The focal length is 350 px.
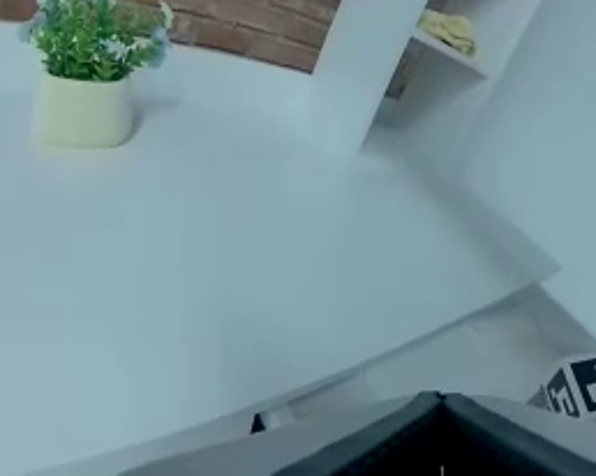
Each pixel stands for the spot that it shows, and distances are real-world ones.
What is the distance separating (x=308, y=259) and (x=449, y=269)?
200 mm

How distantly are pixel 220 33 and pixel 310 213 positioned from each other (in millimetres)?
477

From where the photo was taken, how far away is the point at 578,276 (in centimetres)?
73.1

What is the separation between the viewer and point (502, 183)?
91.1cm

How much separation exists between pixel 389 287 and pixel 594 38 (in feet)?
2.99

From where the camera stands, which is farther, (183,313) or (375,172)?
(375,172)

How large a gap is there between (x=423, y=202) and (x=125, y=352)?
1.650 ft

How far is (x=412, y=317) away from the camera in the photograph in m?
0.35

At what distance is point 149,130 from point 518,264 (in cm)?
61.6

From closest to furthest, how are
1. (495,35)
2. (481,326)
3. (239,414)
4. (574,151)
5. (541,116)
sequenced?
(239,414)
(481,326)
(495,35)
(574,151)
(541,116)

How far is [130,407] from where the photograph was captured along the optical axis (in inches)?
8.91

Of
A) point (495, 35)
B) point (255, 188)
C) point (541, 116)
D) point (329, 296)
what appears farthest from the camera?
point (541, 116)

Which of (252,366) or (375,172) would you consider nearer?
(252,366)

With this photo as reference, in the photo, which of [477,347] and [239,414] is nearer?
[239,414]

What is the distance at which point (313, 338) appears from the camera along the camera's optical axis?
0.31 m

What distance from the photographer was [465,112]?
2.282 ft

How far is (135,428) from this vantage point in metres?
0.22

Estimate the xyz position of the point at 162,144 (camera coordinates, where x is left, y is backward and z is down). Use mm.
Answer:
(187, -488, -122)

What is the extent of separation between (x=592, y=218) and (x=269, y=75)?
2.841ft

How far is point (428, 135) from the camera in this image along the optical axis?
0.79 metres

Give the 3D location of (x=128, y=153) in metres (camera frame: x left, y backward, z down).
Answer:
(0.215, -0.448, -0.100)

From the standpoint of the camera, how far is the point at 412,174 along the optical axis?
2.232 ft

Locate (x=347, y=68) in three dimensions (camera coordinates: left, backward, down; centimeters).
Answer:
(-7.8, -62.7, -32.2)
